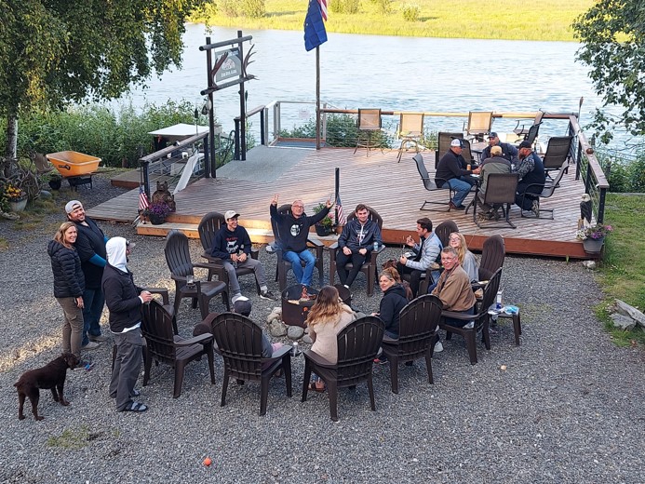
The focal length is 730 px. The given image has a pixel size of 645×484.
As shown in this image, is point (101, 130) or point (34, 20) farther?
point (101, 130)

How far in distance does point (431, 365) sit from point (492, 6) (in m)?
53.4

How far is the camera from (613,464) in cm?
520

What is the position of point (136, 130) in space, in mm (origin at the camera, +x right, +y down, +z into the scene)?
(-4426, -2644, 17406)

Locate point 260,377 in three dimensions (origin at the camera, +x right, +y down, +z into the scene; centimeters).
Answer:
(-50, 109, 587)

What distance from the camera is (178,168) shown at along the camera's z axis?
1255cm

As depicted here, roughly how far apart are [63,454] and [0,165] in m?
8.01

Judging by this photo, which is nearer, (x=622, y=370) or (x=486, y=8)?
(x=622, y=370)

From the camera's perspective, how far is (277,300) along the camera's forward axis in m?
8.22

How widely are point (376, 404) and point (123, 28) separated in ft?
26.2

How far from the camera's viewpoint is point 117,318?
19.0ft

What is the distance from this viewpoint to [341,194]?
37.9 feet

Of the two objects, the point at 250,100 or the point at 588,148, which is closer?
the point at 588,148

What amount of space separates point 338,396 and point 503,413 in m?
1.35

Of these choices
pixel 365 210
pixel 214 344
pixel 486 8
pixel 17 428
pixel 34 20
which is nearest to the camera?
pixel 17 428

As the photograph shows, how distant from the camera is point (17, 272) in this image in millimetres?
9219

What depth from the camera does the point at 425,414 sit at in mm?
5867

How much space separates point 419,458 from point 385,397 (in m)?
0.91

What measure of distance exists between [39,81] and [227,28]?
42.1 meters

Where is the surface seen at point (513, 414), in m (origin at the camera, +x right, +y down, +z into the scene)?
(1.53, 1.38, 5.86)

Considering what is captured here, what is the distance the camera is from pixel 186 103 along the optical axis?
1998 centimetres

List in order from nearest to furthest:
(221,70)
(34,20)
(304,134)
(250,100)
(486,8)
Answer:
1. (34,20)
2. (221,70)
3. (304,134)
4. (250,100)
5. (486,8)

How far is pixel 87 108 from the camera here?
21781mm
